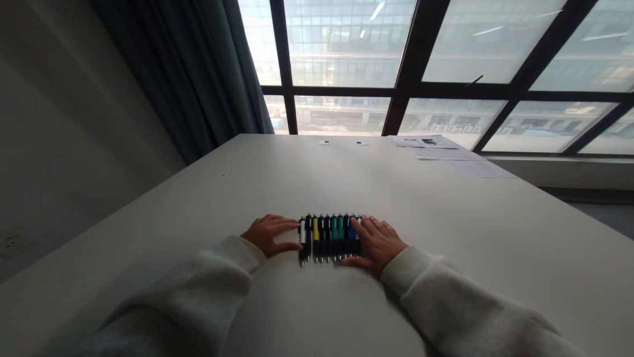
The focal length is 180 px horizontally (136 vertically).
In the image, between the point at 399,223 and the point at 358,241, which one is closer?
the point at 358,241

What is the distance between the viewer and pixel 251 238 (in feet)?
1.135

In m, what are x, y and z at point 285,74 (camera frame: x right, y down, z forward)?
(-0.209, -0.940, 1.190)

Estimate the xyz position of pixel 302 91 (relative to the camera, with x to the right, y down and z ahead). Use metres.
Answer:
(-0.099, -0.816, 1.235)

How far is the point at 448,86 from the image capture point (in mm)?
1212

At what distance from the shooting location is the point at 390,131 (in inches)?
54.97

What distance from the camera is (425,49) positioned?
1.017m

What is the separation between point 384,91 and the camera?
1.223 meters

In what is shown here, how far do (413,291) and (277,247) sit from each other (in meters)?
0.238

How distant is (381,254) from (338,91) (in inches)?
52.95

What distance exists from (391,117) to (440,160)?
0.806 m

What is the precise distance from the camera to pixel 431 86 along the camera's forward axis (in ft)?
3.906

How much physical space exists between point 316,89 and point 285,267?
1.355 m

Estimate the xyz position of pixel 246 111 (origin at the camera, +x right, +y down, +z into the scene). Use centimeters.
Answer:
(-46.7, -59.7, 120.1)

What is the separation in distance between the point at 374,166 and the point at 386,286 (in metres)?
0.509

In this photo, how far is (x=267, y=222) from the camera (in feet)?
1.215

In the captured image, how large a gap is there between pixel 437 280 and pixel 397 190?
0.341 m

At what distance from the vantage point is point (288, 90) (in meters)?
1.235

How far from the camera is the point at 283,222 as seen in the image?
0.382m
